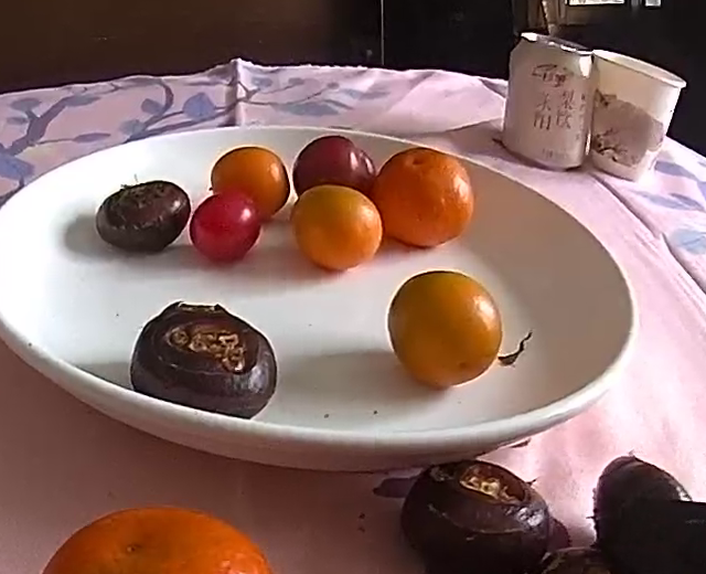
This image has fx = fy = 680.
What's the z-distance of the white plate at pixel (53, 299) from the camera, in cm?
23.7cm

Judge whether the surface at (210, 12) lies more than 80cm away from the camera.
yes

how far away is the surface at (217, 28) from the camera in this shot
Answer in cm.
109.4cm

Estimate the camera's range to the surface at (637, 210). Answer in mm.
425mm

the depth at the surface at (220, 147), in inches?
14.0in

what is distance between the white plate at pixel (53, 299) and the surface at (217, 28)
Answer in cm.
97.2cm

